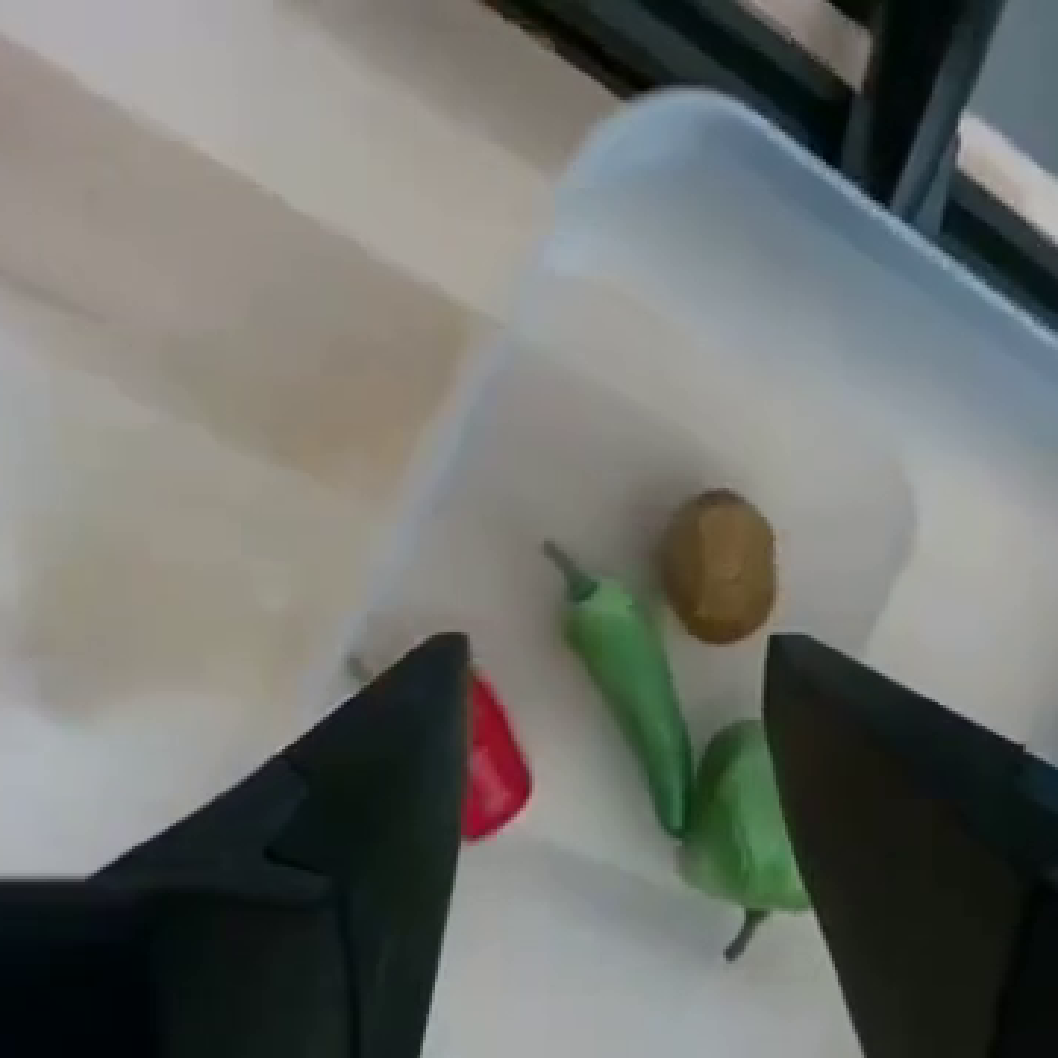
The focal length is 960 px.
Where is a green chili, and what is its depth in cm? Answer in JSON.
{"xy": [627, 677], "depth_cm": 18.6}
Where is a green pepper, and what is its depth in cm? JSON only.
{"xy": [742, 809], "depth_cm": 18.5}
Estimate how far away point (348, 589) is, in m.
0.183
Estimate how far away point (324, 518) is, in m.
0.181
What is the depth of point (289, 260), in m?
0.176
